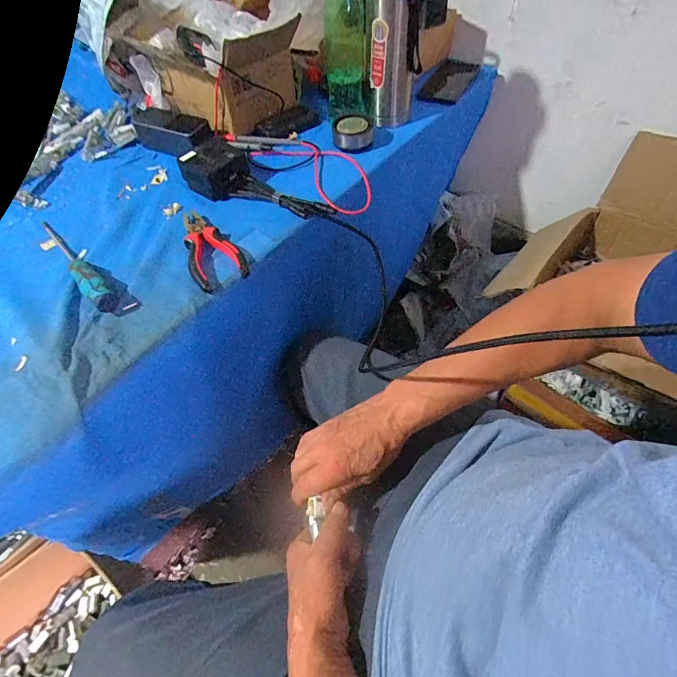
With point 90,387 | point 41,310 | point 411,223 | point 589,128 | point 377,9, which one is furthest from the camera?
point 411,223

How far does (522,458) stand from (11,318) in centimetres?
57.8

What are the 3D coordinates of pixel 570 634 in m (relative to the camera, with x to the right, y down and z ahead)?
(0.128, 0.163, 0.221)

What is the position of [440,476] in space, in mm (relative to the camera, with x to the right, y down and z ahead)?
(99, 134, 392)

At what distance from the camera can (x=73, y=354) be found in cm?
43.6

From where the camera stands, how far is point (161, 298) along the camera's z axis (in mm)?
485

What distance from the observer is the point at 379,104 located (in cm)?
67.1

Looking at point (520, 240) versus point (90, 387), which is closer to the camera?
point (90, 387)

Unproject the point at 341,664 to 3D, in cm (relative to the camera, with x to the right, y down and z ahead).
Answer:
(0.2, 25.8, 31.9)

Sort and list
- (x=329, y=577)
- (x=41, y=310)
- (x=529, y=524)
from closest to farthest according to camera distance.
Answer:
1. (x=529, y=524)
2. (x=329, y=577)
3. (x=41, y=310)

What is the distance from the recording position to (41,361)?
1.423 feet

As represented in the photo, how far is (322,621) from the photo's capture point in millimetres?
329

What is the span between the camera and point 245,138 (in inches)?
26.53

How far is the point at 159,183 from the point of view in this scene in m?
0.638

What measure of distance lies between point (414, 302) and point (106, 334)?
0.792 m

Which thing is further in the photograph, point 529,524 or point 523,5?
point 523,5

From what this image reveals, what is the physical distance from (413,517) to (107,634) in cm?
34.4

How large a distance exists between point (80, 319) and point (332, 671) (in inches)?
17.08

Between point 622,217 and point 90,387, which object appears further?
point 622,217

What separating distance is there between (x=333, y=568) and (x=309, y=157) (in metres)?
0.570

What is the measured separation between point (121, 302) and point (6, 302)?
0.484 feet

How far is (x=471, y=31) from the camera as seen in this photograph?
78.7 cm

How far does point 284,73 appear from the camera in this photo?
69.7 centimetres
